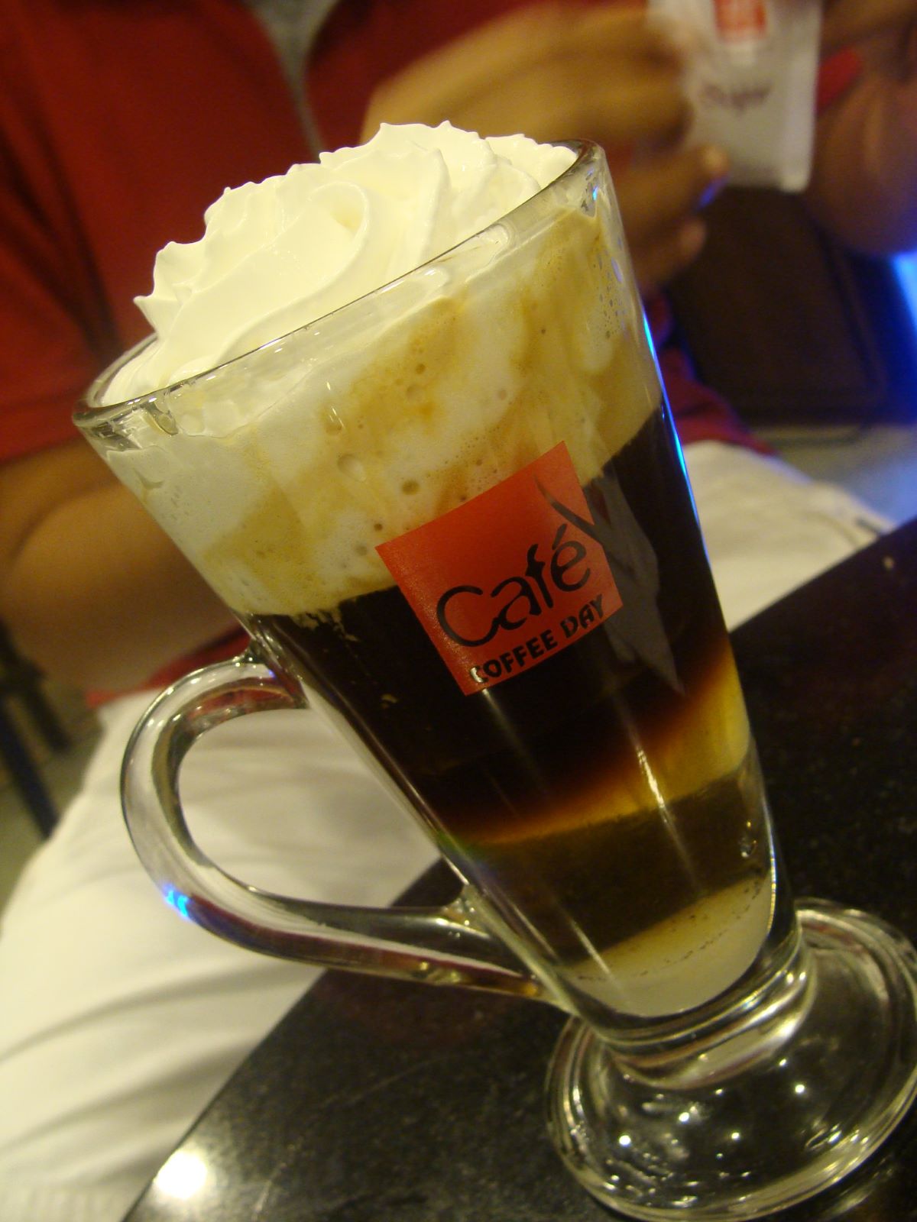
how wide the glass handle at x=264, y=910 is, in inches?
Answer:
1.5 inches.
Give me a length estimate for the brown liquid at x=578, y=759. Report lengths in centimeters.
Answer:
7.3 centimeters.
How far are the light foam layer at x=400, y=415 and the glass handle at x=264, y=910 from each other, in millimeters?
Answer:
92 millimeters.
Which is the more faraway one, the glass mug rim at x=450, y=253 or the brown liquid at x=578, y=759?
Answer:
The brown liquid.
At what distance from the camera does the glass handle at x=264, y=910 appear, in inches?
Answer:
9.8 inches.
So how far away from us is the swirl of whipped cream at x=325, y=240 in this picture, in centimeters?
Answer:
20.6 centimeters.
